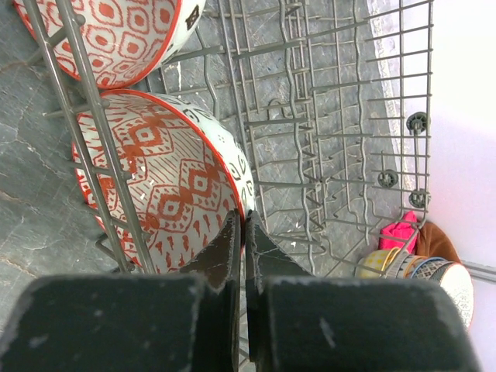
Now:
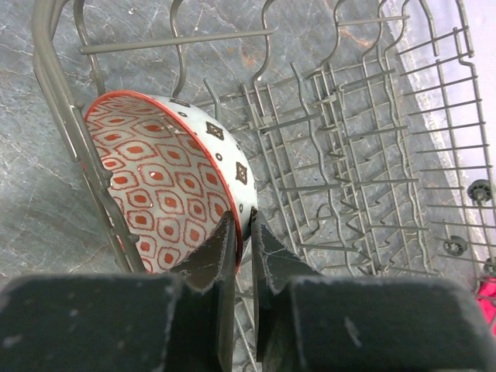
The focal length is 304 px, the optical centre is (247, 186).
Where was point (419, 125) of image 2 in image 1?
[370, 52]
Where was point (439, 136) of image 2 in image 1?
[386, 64]
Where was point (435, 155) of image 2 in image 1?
[380, 84]
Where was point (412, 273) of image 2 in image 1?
[349, 192]
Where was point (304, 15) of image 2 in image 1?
out of view
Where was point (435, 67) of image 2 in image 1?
out of view
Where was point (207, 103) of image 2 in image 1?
out of view
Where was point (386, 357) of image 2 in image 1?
on the gripper
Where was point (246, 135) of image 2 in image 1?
out of view
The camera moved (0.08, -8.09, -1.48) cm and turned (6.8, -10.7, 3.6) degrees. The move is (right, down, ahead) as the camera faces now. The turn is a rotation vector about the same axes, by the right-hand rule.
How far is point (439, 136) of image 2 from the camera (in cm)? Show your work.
Match in image 1: (386, 64)
Lens distortion: small
With the camera's turn undone = (386, 64) rotated by (-6.8, 10.7, -3.6) degrees = (446, 83)
Parallax in y = 83 - 136 = -53 px
Pixels from centre = 83 - 186 = -103 px
Depth = (focal length * move down - pixels from centre * move ahead) / parallax = (304 * (-8.09) - (-103) * (-1.48)) / (-53) = (-2459.36 - 152.44) / (-53) = -2611.8 / (-53) = 49.3 cm
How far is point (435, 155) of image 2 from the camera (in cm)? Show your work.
Match in image 1: (380, 84)
Lens distortion: small
With the camera's turn undone = (380, 84) rotated by (-6.8, 10.7, -3.6) degrees = (442, 104)
Parallax in y = 104 - 155 = -51 px
Pixels from centre = 104 - 186 = -82 px
Depth = (focal length * move down - pixels from centre * move ahead) / parallax = (304 * (-8.09) - (-82) * (-1.48)) / (-51) = (-2459.36 - 121.36) / (-51) = -2580.72 / (-51) = 50.6 cm
